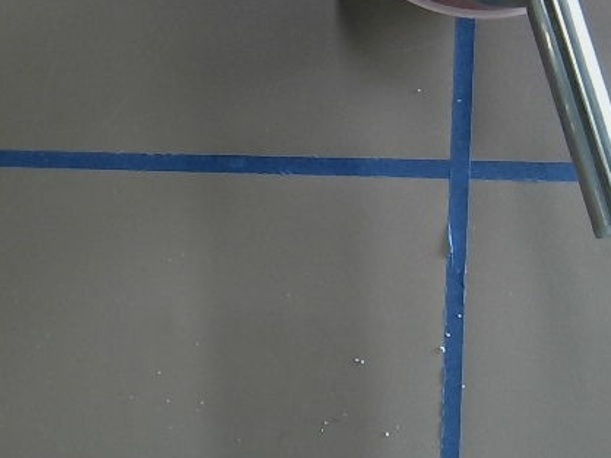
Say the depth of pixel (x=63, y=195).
39.2 cm
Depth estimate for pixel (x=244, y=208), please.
37.3 cm
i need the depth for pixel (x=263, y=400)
38.1 cm
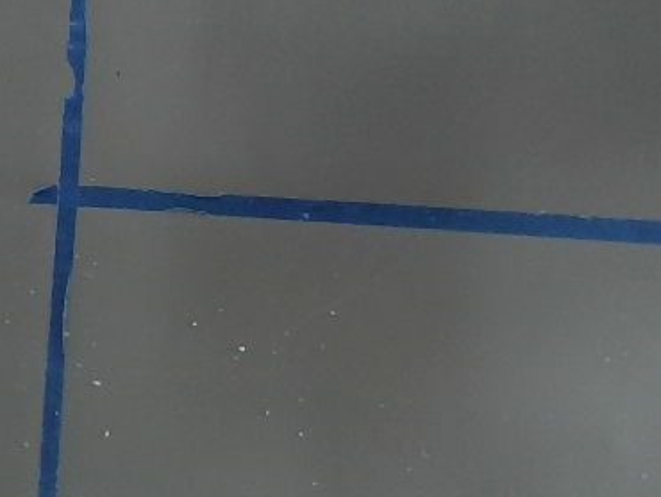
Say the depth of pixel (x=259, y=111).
36.5 cm
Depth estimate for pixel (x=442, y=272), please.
35.7 cm
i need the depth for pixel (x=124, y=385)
38.2 cm
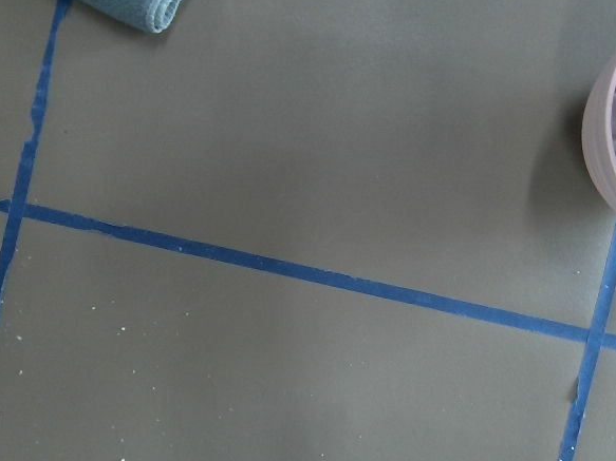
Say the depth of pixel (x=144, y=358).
33.5 cm
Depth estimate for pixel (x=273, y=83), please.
32.7 cm
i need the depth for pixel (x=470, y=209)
32.6 cm
